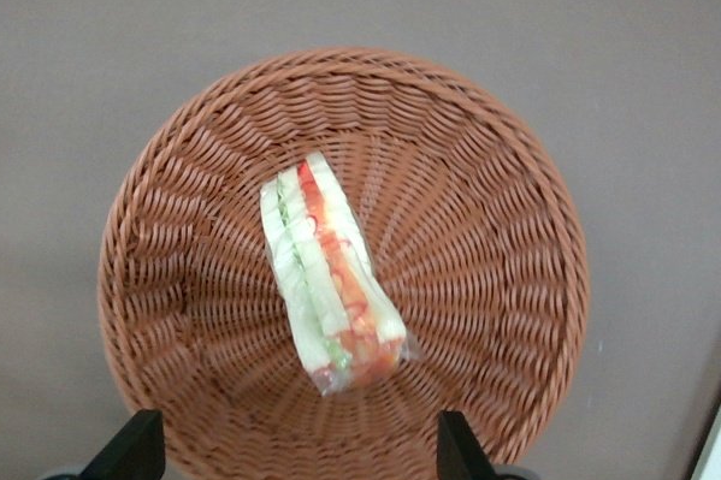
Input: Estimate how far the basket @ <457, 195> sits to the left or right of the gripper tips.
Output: 9.3cm right
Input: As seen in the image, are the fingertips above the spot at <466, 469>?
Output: yes
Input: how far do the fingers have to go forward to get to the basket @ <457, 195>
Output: 16.3cm
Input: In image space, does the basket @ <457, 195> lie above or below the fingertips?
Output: above
